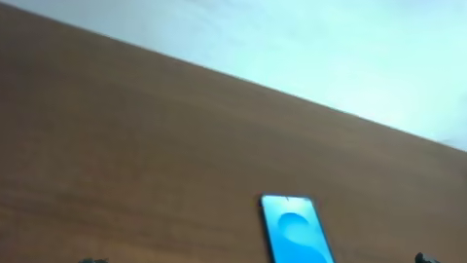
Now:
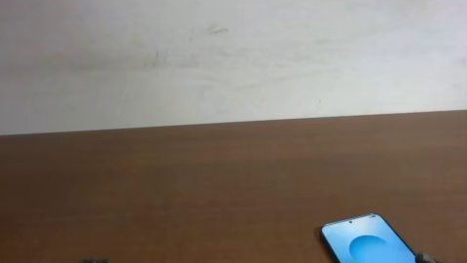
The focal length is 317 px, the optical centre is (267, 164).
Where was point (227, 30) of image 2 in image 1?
out of view
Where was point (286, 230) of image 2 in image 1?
[231, 188]
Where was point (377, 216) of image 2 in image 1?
[309, 201]
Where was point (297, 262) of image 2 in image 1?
[233, 218]
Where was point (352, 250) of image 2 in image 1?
[280, 222]
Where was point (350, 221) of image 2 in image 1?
[287, 198]
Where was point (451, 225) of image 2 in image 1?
[361, 225]
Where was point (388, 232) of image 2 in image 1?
[313, 216]
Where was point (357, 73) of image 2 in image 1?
[338, 68]
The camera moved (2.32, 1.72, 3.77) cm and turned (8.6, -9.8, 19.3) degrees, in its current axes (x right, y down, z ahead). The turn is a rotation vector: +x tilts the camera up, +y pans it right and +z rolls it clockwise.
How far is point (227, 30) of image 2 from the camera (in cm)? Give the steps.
Same point in image 1: out of view, so can't triangulate
Depth ≈ 52.7 cm
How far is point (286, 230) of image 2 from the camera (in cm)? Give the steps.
Same point in image 1: (231, 188)
Lens distortion: small
Without the rotation = (231, 188) rotated by (-8.6, 9.8, -19.3) degrees = (303, 238)
Shift in x = 303 - 286 = 17 px
Pixels from centre = 303 - 267 = 36 px
Depth = (focal length · move right - pixels from centre · move ahead) / shift = (317 · 2.32 - 36 · 3.77) / 17 = (735.44 - 135.72) / 17 = 599.72 / 17 = 35.3 cm
